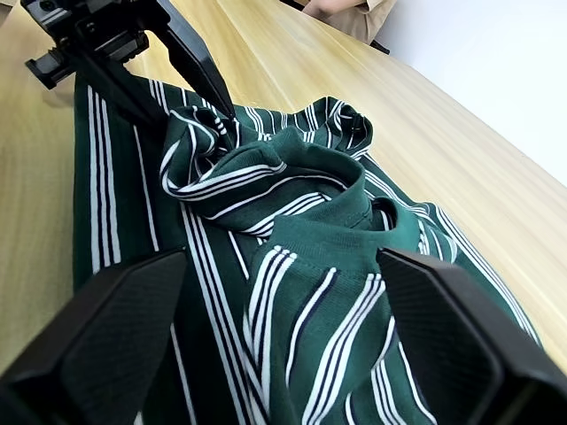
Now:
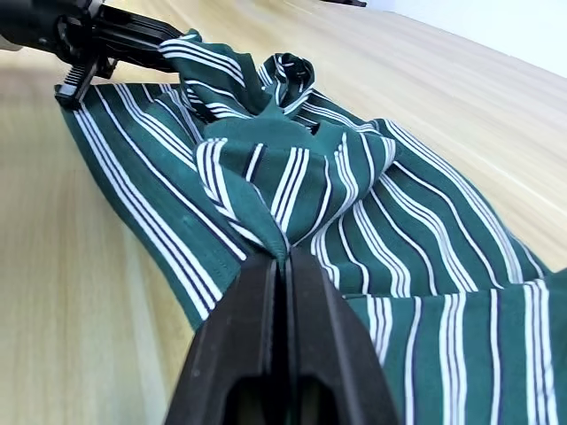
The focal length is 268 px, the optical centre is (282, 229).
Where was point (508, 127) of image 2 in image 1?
[521, 225]
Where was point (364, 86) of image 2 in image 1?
[400, 149]
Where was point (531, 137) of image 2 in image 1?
[540, 240]
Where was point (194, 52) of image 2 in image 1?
moved
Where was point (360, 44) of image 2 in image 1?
[390, 99]
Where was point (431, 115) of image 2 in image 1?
[460, 197]
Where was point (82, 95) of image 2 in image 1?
moved
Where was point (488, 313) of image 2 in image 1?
out of view
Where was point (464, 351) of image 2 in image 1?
out of view
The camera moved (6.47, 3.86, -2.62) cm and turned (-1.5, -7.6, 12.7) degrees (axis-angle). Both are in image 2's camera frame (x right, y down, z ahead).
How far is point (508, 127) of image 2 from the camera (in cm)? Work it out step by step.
Match in image 1: (521, 225)
Lens distortion: small
Corrected for the turn = (521, 225) rotated by (1.5, 7.6, -12.7) degrees = (586, 152)
Disparity in x = 586 − 508 = 78 px
Pixels from centre = 586 − 282 = 304 px
Depth = (focal length × move right − pixels from centre × move ahead) / disparity = (268 × 6.47 − 304 × (-2.62)) / 78 = (1733.96 − (-796.48)) / 78 = 2530.44 / 78 = 32.4 cm
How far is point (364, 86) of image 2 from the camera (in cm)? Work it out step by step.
Match in image 1: (400, 149)
Lens distortion: small
Corrected for the turn = (400, 149) rotated by (1.5, 7.6, -12.7) degrees = (423, 106)
Disparity in x = 423 − 364 = 59 px
Pixels from centre = 423 − 282 = 141 px
Depth = (focal length × move right − pixels from centre × move ahead) / disparity = (268 × 6.47 − 141 × (-2.62)) / 59 = (1733.96 − (-369.42)) / 59 = 2103.38 / 59 = 35.7 cm
